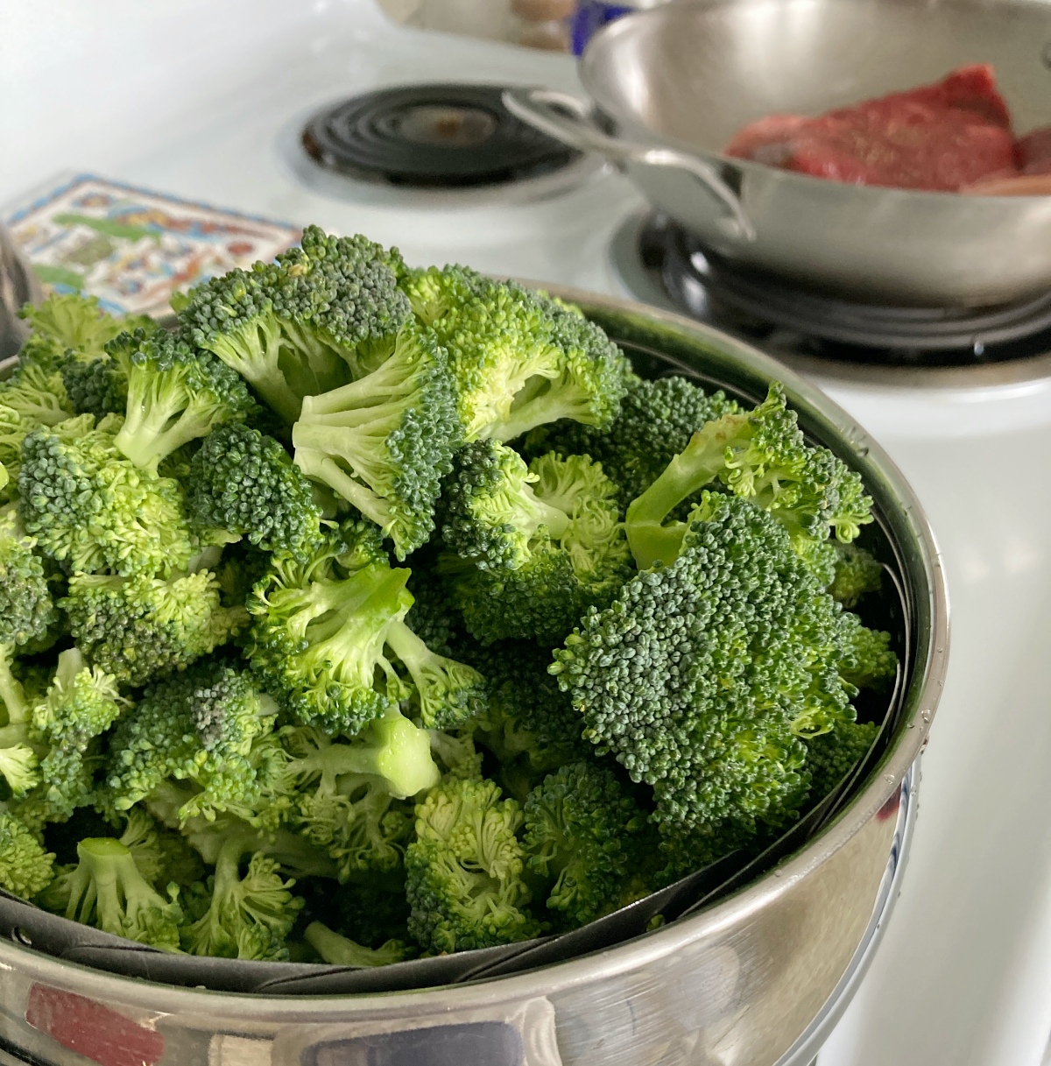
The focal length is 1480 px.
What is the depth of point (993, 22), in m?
0.747
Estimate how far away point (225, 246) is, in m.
0.671
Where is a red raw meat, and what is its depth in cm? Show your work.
Pixel: (897, 137)
Edges: (726, 151), (1010, 127)
Size in pixels = √((1010 - 726)² + (151 - 127)²) = 285 px
Real size ≈ 12.9 cm
Distance from the camera = focal length × real size / size in pixels = 1480 × 12.9 / 285 = 67.0 cm
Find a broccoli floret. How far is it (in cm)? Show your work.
Pixel: (715, 678)
Edges: (682, 870), (743, 502)
Size in pixels = √((743 - 682)² + (870 - 502)²) = 373 px
Real size ≈ 9.6 cm
Distance from the camera = focal length × real size / size in pixels = 1480 × 9.6 / 373 = 38.1 cm
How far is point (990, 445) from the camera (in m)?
0.551
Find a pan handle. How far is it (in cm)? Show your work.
Pixel: (590, 137)
Edges: (505, 91), (755, 231)
Size in pixels = √((755 - 505)² + (231 - 91)²) = 287 px
Real size ≈ 11.4 cm
Distance from the camera = focal length × real size / size in pixels = 1480 × 11.4 / 287 = 58.8 cm
